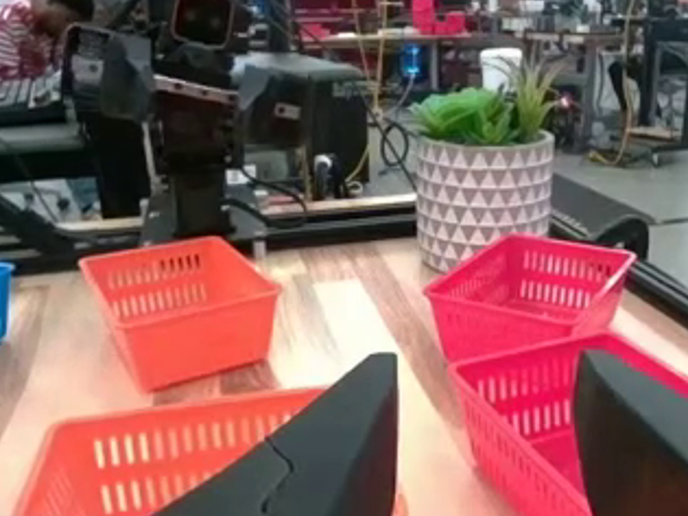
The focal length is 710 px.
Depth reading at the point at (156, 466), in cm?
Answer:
roughly 37 cm
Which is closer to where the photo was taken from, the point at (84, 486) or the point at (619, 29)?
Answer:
the point at (84, 486)
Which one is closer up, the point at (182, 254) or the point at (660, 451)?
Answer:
the point at (660, 451)
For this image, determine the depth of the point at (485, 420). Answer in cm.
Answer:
roughly 37 cm
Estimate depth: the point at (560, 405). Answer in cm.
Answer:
roughly 42 cm
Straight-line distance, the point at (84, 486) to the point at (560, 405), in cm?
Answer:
roughly 27 cm
